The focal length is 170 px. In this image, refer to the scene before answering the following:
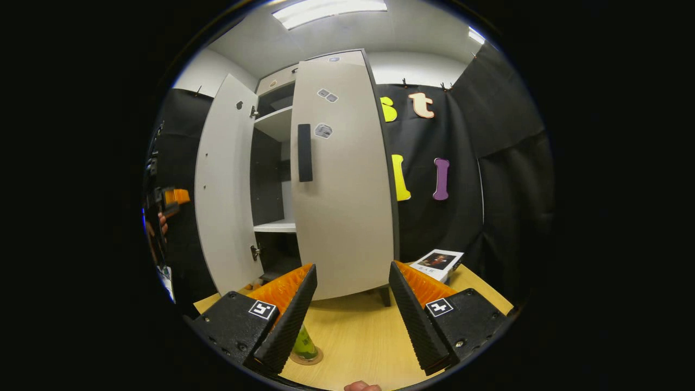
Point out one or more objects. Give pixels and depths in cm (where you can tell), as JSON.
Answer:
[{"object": "small white box", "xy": [438, 262], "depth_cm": 45.5}, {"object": "round coaster", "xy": [316, 359]}, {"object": "dark handle", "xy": [304, 153]}, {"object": "wooden table", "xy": [358, 339]}, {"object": "cabinet", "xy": [282, 163], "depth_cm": 78.8}]

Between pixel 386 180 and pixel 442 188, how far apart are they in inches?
23.86

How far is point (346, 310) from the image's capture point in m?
0.387

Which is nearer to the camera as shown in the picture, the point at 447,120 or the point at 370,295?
the point at 370,295

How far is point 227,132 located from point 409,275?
2.082 feet

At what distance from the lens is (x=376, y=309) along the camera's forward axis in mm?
374

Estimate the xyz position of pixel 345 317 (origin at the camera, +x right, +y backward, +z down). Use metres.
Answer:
(-0.006, -0.350, 0.340)

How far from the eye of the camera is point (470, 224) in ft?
2.557

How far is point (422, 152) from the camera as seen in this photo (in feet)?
2.563

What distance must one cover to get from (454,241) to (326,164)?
908 mm

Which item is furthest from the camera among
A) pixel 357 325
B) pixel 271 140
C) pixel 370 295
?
pixel 271 140

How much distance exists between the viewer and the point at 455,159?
2.486 feet

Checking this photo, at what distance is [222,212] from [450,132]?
1197 mm

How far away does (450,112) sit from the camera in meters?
0.704

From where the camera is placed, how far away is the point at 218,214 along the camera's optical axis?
362mm

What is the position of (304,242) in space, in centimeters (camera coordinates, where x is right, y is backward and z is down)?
(-9.0, -32.5, 7.9)

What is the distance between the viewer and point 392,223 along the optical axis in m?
0.380

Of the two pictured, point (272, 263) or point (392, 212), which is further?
point (272, 263)
